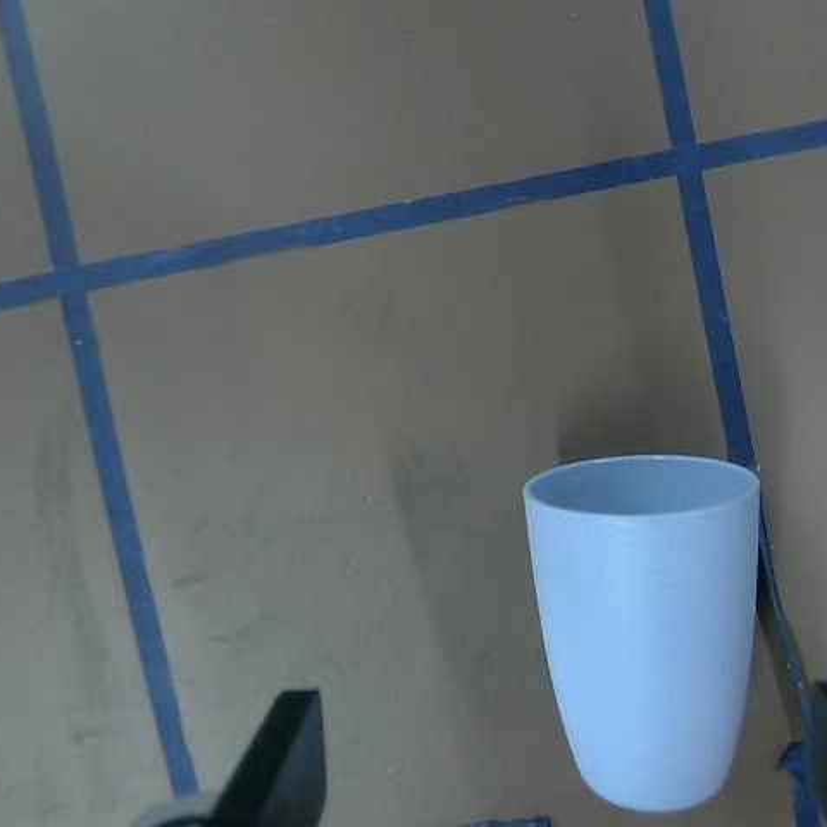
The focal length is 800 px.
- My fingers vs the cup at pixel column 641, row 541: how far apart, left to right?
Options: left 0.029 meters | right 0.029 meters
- right 0.029 meters
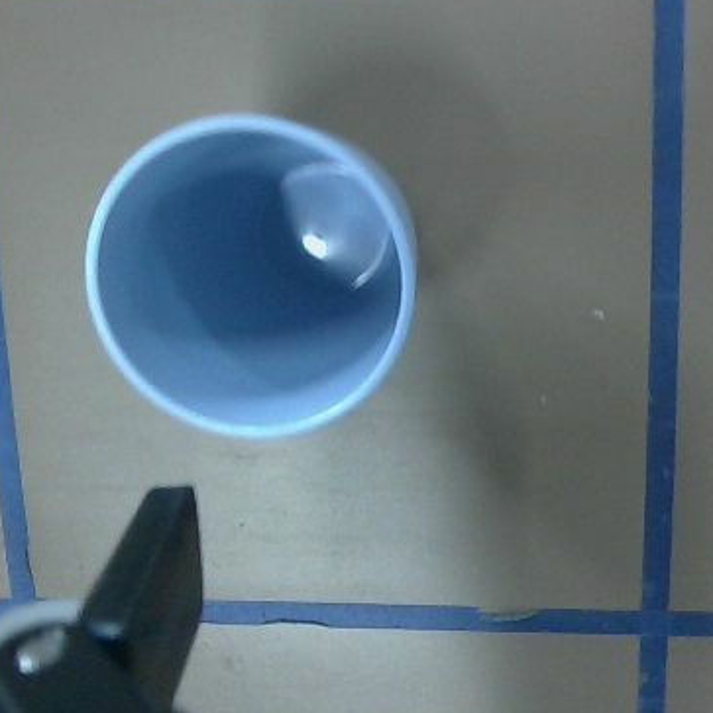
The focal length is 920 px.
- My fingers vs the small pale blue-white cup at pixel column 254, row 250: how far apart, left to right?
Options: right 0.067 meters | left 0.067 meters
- left 0.067 meters
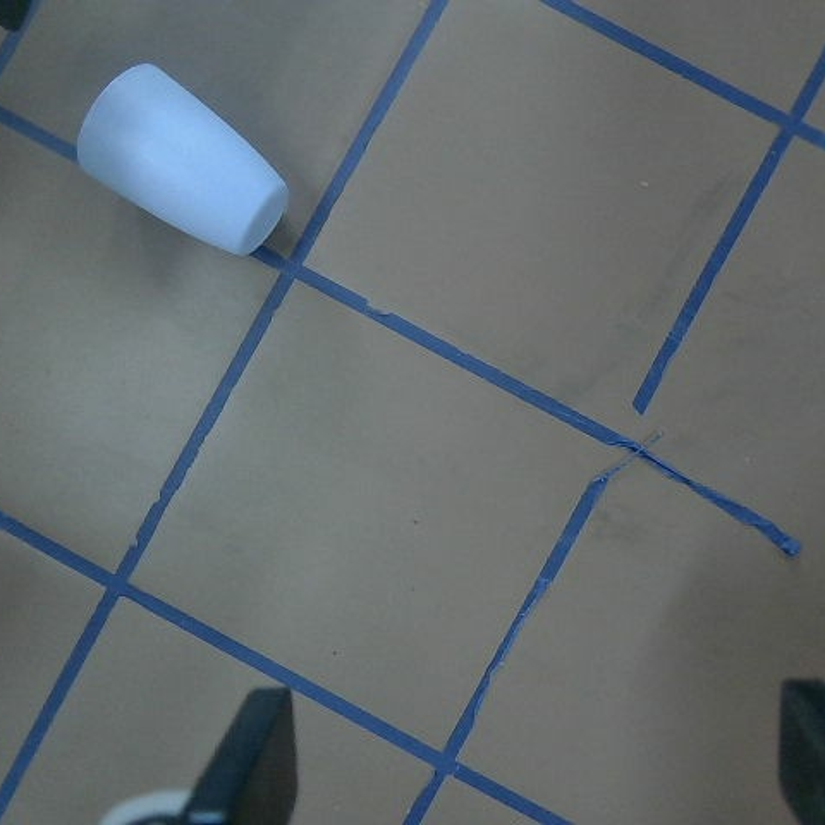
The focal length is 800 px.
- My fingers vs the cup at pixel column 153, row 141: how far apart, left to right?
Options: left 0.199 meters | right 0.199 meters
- left 0.199 meters
